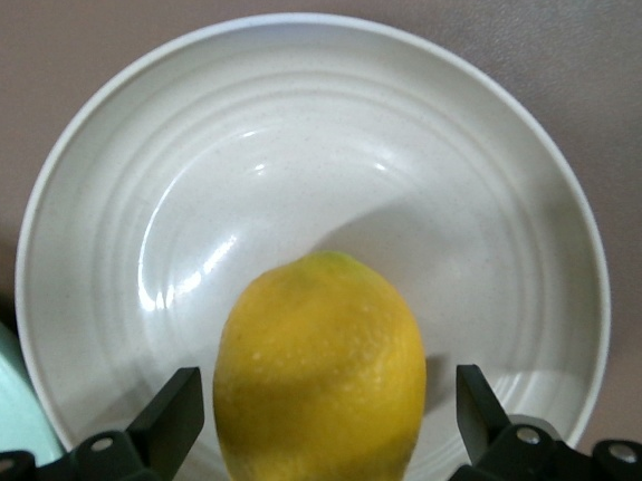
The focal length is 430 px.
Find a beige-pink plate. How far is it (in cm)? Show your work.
Location: (313, 146)
Edges: (18, 247), (602, 247)
Apparent size = 602 − 18 = 584 px
True size ≈ 18.5 cm
Depth = focal length × true size / apparent size = 430 × 18.5 / 584 = 13.6 cm
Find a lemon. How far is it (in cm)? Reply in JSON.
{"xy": [321, 378], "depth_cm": 10.3}
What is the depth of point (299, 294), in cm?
11.2
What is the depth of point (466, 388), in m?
0.135
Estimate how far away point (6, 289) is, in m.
0.177
